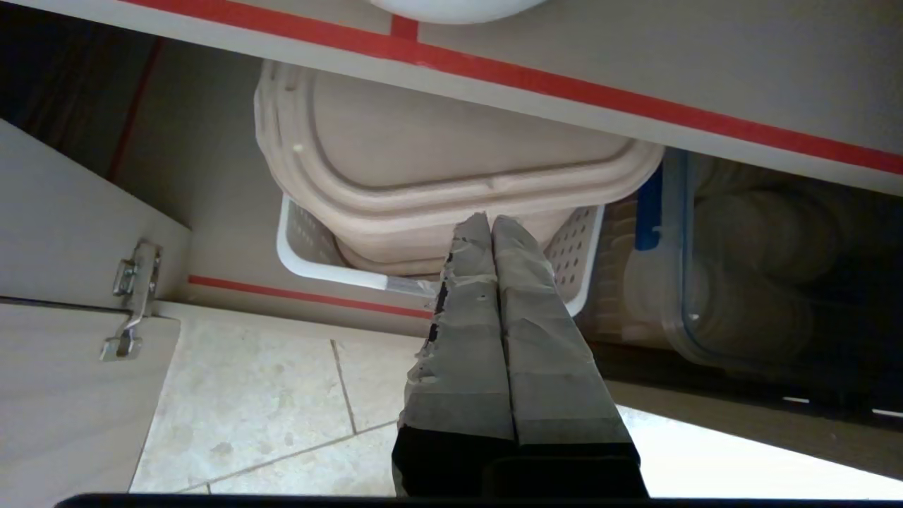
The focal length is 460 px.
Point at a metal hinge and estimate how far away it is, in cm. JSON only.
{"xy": [139, 269], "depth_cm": 42.5}
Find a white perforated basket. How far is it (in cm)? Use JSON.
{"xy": [305, 242], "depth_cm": 36.8}
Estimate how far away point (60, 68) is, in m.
0.504
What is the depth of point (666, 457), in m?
0.674
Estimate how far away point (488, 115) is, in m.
0.262
